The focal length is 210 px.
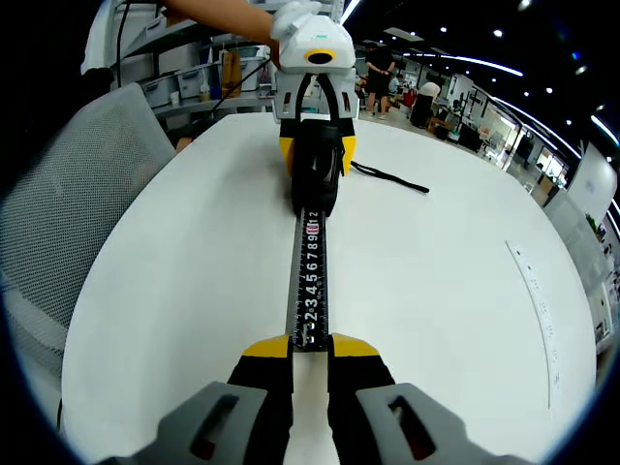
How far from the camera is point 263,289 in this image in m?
0.154

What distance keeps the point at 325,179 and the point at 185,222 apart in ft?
0.507

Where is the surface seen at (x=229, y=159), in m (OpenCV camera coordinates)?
(-0.130, -0.124, 0.286)

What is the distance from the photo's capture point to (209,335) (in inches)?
4.85

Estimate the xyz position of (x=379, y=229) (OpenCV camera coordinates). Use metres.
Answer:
(0.072, -0.010, 0.211)

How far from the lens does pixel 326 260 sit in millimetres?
178

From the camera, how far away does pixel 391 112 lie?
394.0cm

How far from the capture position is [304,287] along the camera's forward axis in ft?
0.481

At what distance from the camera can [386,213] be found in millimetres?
229

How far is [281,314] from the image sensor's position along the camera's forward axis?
14.2cm

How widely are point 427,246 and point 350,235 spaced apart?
0.091 meters

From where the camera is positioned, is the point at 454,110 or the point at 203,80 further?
the point at 454,110

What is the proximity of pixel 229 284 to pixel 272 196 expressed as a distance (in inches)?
4.62

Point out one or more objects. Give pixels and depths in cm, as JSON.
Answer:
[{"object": "blade", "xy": [310, 281], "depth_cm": 15.0}]

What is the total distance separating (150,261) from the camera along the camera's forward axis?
0.155 meters

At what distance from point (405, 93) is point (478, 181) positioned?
16.916ft

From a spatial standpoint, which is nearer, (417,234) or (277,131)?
(417,234)

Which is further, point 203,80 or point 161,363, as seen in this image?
point 203,80
